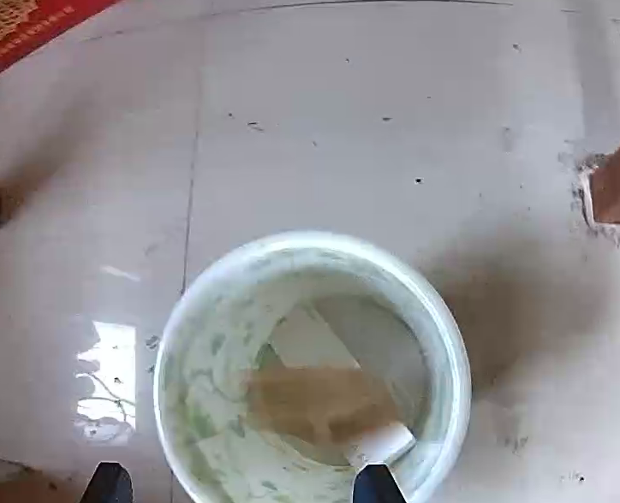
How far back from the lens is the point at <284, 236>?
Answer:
11.6 in.
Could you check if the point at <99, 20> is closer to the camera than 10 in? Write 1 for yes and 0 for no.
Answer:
0
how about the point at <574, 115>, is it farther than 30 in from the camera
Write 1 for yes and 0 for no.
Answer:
0
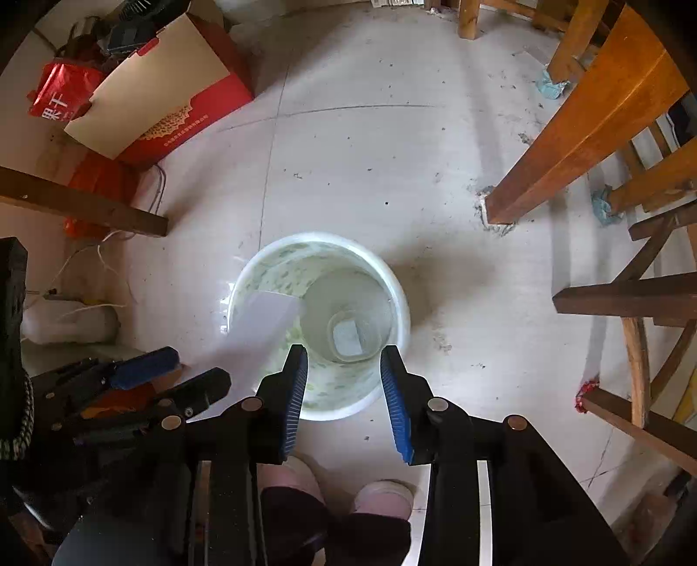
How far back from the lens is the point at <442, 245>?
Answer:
15.1 in.
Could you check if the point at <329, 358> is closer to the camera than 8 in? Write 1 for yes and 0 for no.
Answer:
0
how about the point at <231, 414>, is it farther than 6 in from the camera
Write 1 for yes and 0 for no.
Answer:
0
